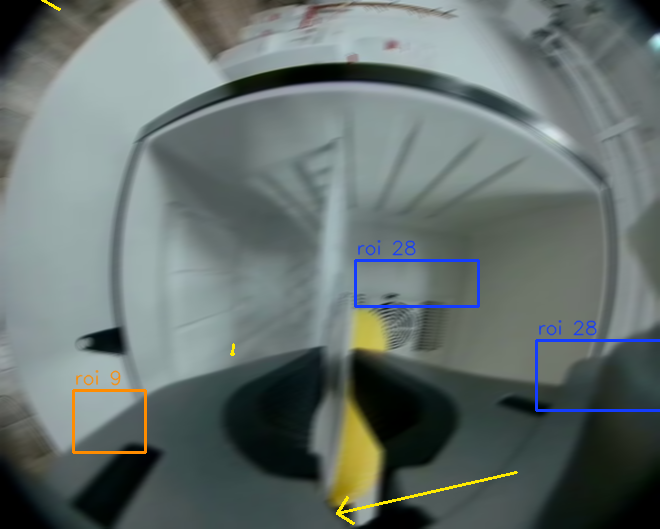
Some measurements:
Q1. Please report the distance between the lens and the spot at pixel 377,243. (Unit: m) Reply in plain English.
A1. 0.265 metres or so.

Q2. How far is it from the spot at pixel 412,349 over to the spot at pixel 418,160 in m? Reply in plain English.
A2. About 0.277 metres apart.

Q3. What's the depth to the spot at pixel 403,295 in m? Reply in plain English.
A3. Looks like 0.258 metres.

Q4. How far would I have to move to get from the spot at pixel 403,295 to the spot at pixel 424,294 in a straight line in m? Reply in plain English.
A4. It's about 0.035 metres.

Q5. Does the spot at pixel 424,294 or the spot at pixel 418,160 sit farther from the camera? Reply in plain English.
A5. That's the spot at pixel 424,294.

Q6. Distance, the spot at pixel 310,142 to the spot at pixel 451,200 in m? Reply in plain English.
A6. Straight line: 0.155 metres.

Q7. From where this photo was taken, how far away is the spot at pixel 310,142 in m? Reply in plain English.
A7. I'd estimate 0.108 metres.

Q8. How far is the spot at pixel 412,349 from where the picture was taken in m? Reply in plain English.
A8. Somewhere near 0.255 metres.

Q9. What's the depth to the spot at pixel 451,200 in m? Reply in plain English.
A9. Close to 0.156 metres.

